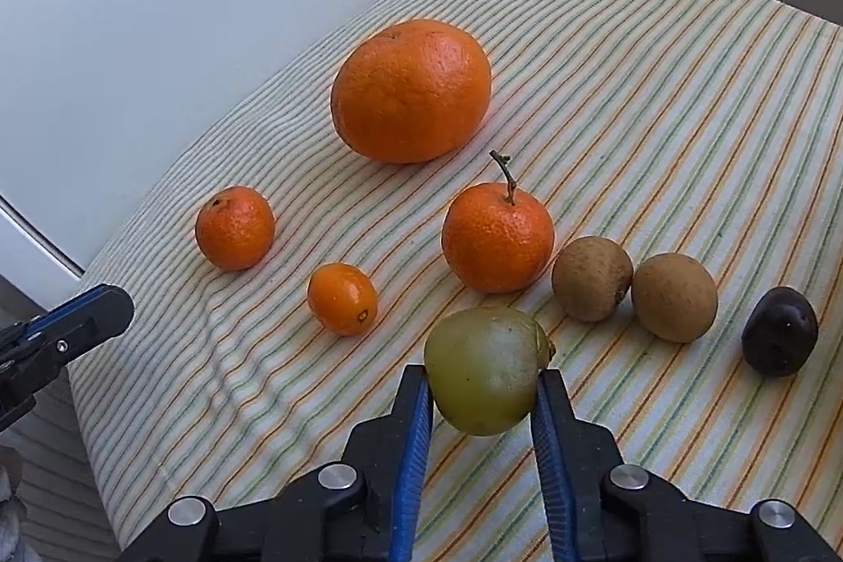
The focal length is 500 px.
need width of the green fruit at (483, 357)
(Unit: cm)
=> My estimate is 2.7 cm.
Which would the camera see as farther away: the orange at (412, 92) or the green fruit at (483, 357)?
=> The orange is further away.
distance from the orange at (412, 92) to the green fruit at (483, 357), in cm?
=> I get 12.1 cm.
